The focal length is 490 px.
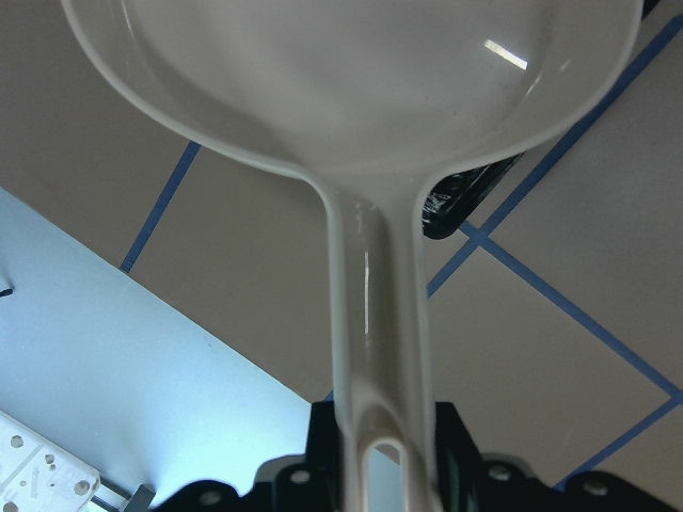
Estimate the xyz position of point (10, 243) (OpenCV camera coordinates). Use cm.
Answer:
(-93.2, -4.0, 137.6)

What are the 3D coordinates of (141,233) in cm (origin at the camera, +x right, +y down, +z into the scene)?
(-18.8, -2.3, 45.7)

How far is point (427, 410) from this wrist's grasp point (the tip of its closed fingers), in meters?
0.023

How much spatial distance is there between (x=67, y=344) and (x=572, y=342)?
1.474 metres

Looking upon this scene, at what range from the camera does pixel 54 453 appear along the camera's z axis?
1.667m

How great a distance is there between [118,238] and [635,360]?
478mm

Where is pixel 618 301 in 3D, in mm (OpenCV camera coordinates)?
(230, 36, 415)

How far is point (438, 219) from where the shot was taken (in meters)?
0.308

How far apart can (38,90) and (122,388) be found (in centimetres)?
127.8

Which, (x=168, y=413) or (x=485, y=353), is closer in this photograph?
(x=485, y=353)

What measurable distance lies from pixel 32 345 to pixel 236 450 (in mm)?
699

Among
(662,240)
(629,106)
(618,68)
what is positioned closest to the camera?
(618,68)

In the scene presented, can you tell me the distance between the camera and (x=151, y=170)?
43.4 cm

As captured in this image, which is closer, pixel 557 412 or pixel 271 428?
pixel 557 412

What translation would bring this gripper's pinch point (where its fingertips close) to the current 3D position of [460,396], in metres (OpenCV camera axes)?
(0.098, 0.074, 0.311)

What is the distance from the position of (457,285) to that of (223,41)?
29.0cm

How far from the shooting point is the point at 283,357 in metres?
0.484

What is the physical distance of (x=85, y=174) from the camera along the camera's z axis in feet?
1.460

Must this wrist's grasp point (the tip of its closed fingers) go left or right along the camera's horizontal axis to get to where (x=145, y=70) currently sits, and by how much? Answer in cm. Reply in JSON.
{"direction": "left", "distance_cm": 9.2}

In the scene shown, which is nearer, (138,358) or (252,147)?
(252,147)

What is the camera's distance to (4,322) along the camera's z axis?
148.9 cm

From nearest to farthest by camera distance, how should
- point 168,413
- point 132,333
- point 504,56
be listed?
1. point 504,56
2. point 132,333
3. point 168,413

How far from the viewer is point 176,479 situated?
1.621m

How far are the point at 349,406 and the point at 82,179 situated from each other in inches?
15.75

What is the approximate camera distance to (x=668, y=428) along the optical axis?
1.477 feet

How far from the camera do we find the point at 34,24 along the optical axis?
404 millimetres

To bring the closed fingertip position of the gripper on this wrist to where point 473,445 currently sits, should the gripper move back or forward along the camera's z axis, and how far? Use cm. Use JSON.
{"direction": "back", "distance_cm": 3.3}
